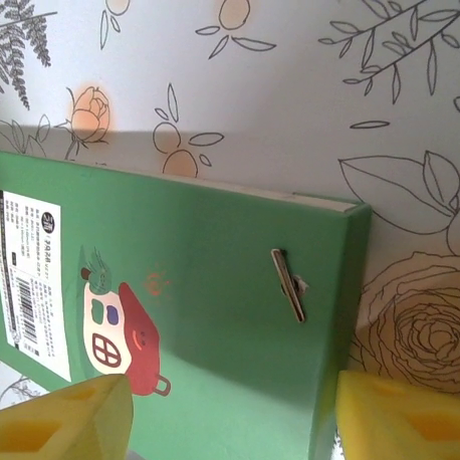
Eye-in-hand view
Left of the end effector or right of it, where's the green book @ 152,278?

The answer is left.

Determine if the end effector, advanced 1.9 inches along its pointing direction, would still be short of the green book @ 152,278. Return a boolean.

False

